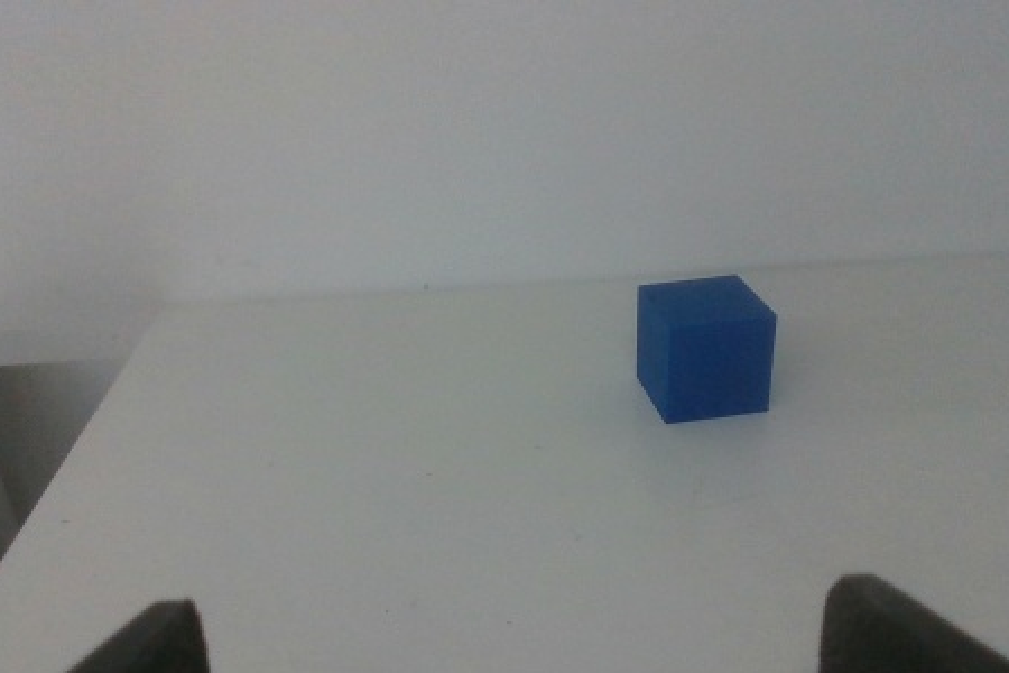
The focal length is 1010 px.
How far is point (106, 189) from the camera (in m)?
0.590
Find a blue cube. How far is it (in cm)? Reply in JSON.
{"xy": [705, 321], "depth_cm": 45.8}
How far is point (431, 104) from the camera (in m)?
0.568
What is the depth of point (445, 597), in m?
0.379
